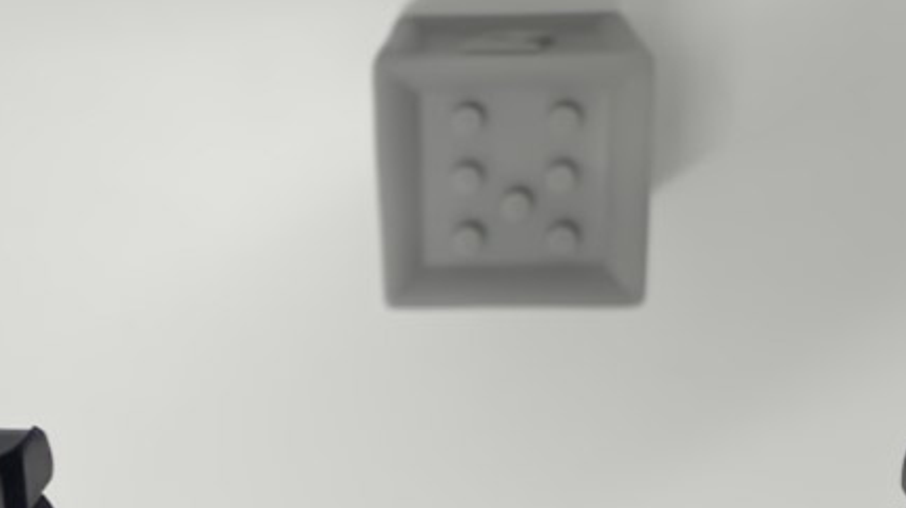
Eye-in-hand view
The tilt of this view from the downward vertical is 22°.
